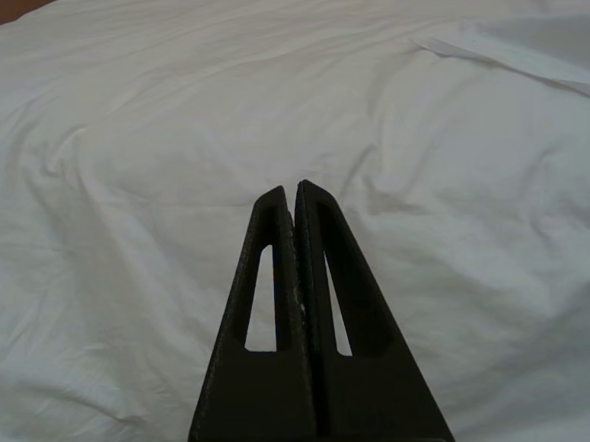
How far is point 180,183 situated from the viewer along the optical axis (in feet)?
1.508

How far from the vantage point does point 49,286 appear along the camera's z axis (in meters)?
0.470

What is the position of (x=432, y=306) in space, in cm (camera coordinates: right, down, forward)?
(11.9, 7.4, 43.7)

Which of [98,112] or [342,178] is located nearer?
[342,178]

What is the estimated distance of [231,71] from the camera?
0.585 metres

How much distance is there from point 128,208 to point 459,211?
300mm

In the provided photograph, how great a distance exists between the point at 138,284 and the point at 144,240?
41 mm

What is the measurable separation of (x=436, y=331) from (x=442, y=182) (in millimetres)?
130

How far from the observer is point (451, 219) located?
1.421 feet

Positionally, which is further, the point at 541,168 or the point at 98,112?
the point at 98,112

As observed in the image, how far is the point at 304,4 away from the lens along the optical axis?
92.8cm

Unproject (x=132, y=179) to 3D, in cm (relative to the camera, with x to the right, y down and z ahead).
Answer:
(-15.7, -4.0, 46.3)

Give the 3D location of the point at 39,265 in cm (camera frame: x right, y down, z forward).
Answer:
(-25.5, 4.5, 46.9)

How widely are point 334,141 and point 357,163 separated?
0.101 ft

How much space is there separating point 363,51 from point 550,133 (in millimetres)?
261

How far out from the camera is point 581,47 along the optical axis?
0.487 metres

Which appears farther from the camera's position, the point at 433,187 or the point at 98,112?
the point at 98,112

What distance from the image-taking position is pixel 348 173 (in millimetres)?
455

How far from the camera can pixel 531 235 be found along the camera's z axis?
0.441 m

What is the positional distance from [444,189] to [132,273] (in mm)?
290

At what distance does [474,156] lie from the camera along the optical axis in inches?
17.76
